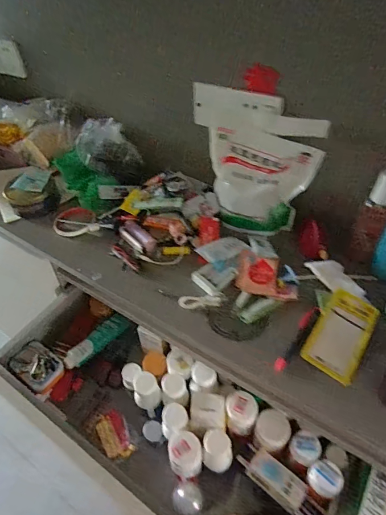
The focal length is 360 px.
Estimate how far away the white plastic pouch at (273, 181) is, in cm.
61.9
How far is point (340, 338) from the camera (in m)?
0.501
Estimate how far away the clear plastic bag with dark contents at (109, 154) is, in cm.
76.2
